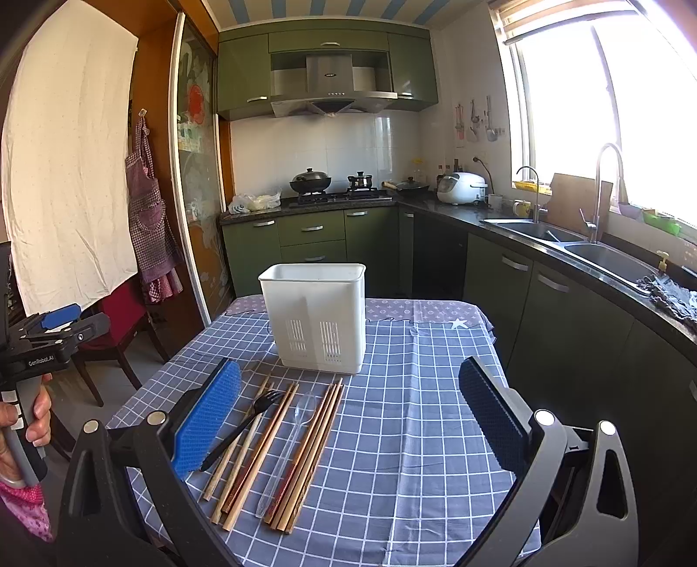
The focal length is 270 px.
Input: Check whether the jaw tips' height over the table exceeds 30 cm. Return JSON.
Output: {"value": false}
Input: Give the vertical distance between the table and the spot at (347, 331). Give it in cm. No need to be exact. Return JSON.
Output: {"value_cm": 8}
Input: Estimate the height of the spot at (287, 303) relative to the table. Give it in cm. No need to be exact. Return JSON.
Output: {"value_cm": 12}
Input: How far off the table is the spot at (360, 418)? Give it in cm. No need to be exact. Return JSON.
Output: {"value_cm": 0}
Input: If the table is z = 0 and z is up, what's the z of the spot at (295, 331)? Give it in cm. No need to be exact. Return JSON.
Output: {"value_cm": 8}
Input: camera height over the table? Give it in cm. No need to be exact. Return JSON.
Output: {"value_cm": 28}
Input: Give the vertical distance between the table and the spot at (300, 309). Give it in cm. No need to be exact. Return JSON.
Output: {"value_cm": 12}
